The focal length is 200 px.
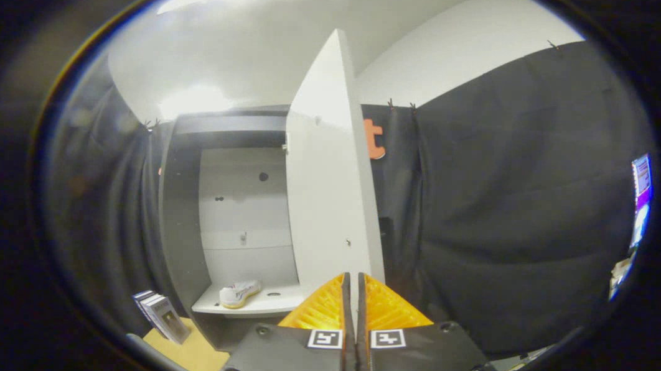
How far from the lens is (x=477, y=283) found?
58.0cm

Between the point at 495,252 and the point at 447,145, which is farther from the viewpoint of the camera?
the point at 447,145

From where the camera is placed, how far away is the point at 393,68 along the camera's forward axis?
1.302 meters

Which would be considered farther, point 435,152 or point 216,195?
point 435,152

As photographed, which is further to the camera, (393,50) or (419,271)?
(393,50)

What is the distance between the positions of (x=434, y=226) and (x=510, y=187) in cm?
41.5

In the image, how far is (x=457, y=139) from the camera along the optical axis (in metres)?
0.777

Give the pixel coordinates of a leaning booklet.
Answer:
(165, 317)

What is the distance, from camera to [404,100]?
1.190 metres

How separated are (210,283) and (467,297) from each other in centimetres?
103.0

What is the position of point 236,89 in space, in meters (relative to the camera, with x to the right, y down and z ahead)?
(-1.052, -1.175, 1.803)

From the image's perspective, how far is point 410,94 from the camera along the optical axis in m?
1.143

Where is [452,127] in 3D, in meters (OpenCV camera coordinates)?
(0.566, -0.328, 0.805)

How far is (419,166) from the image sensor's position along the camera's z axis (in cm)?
96.9

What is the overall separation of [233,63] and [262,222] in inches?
67.75

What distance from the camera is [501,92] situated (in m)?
0.549

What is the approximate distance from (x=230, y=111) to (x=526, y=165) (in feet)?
3.164

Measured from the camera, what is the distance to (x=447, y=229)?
78.2cm
